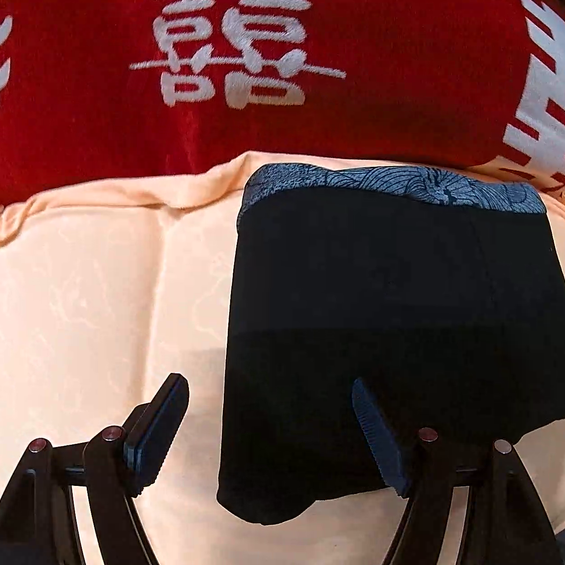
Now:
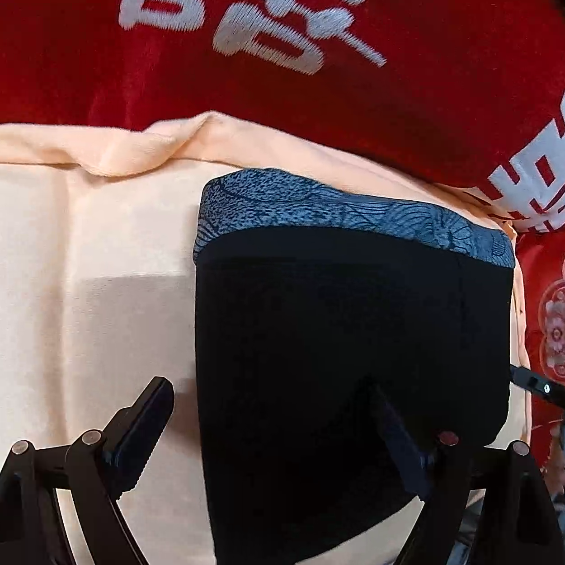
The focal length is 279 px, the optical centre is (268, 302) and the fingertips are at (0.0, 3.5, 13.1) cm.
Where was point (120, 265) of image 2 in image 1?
[196, 265]
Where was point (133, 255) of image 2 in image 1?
[205, 258]
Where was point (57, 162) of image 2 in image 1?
[147, 203]
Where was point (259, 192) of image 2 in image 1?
[266, 177]
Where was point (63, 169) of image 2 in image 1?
[154, 209]
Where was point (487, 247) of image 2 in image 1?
[500, 196]
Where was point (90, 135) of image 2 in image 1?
[166, 181]
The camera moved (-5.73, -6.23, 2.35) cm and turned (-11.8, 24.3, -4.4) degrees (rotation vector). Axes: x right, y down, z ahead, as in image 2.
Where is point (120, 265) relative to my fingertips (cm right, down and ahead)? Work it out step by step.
Same point in image 1: (196, 265)
Lens distortion: large, but it has little effect on this depth
Without the rotation = (196, 265) rotated by (11.8, -24.3, 4.4) degrees = (40, 173)
Parallax in y = 173 − 265 = -92 px
Pixels from centre = 173 − 302 = -129 px
Depth = (focal length × move down − pixels from centre × move ahead) / parallax = (279 × (-6.23) − (-129) × 2.35) / (-92) = (-1738.17 − (-303.15)) / (-92) = -1435.02 / (-92) = 15.6 cm
Right of the camera ≈ -9.2 cm
Down from the camera ≈ -2.4 cm
From the fingertips = (right, down, depth) − fingertips = (-9.2, -2.4, 15.6) − (0.0, 3.5, 13.1) = (-9.2, -5.9, 2.5) cm
Between the fingers? no
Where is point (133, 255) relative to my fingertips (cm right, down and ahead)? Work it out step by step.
Same point in image 1: (205, 258)
Lens distortion: large, but it has little effect on this depth
Without the rotation = (205, 258) rotated by (11.8, -24.3, 4.4) degrees = (55, 166)
Parallax in y = 166 − 255 = -89 px
Pixels from centre = 166 − 302 = -136 px
Depth = (focal length × move down − pixels from centre × move ahead) / parallax = (279 × (-6.23) − (-136) × 2.35) / (-89) = (-1738.17 − (-319.6)) / (-89) = -1418.57 / (-89) = 15.9 cm
Right of the camera ≈ -8.5 cm
Down from the camera ≈ -3.0 cm
From the fingertips = (right, down, depth) − fingertips = (-8.5, -3.0, 15.9) − (0.0, 3.5, 13.1) = (-8.5, -6.5, 2.8) cm
Between the fingers? no
